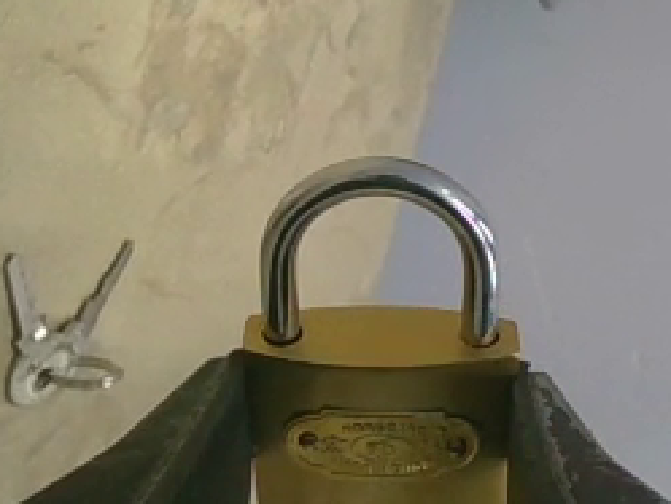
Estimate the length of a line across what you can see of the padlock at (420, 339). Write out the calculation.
Real size ≈ 3.6 cm
Edges: (247, 356), (515, 331)
Size in pixels = √((515 − 247)² + (356 − 331)²) = 269 px
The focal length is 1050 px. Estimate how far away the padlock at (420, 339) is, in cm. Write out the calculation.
Depth = focal length × real size ÷ size in pixels = 1050 × 3.6 ÷ 269 = 14.1 cm
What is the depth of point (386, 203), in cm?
61.7
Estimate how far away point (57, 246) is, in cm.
25.0
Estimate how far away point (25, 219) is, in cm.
23.2
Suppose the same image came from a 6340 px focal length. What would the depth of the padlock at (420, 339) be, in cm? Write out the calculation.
Depth = focal length × real size ÷ size in pixels = 6340 × 3.6 ÷ 269 = 84.8 cm
